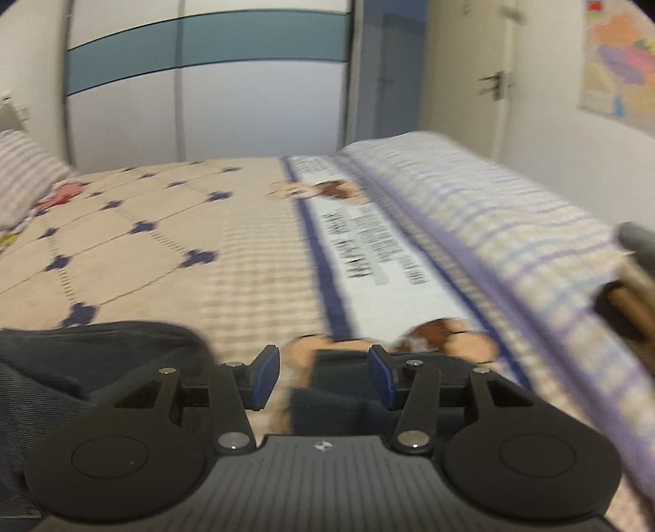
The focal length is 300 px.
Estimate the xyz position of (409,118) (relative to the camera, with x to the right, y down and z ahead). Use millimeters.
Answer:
(1012, -1870, 3102)

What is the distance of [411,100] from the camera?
2993 millimetres

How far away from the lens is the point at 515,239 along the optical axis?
39.6cm

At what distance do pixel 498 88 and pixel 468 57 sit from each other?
37.0cm

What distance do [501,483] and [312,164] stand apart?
1065 millimetres

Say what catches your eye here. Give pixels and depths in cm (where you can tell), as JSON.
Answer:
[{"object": "wall map", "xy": [618, 61]}, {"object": "cartoon bear", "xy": [315, 190], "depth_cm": 75.3}]

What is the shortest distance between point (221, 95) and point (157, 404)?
1.636 meters

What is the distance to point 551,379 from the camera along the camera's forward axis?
0.260 metres

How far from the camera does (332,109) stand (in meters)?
1.436

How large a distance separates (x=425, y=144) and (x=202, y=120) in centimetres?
111.2

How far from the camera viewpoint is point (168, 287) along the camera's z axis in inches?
15.38

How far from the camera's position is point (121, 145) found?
131.0 centimetres

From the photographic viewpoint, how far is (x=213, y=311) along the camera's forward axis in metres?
0.353

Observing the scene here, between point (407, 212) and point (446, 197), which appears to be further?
point (407, 212)

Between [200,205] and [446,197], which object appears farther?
[200,205]

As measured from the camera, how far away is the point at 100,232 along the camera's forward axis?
0.531 meters

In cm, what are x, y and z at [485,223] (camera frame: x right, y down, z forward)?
(27.3, -9.3, 45.4)

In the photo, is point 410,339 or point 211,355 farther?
point 410,339
